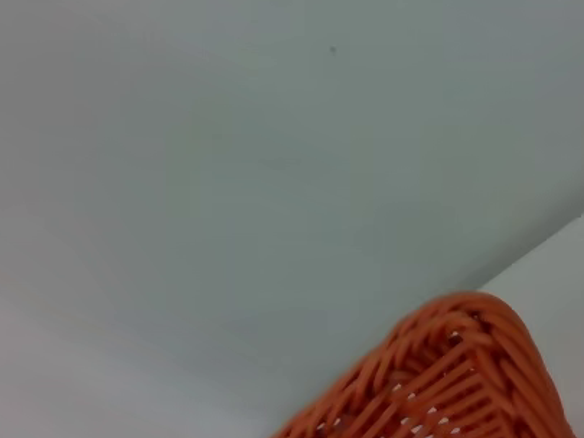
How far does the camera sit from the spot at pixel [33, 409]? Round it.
approximately 64cm
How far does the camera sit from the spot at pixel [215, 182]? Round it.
approximately 48cm
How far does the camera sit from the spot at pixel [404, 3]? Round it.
approximately 40cm
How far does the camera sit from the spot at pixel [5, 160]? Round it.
approximately 49cm
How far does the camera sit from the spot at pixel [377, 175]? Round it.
approximately 47cm
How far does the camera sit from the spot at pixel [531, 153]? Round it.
approximately 44cm
